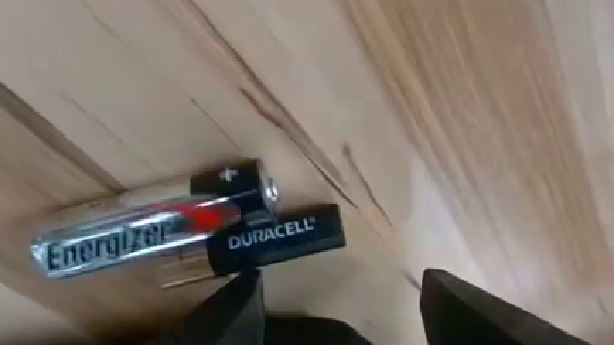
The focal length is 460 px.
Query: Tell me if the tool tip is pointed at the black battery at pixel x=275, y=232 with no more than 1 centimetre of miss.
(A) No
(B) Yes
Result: (A) No
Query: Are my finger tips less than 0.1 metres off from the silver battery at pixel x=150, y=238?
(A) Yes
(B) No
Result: (A) Yes
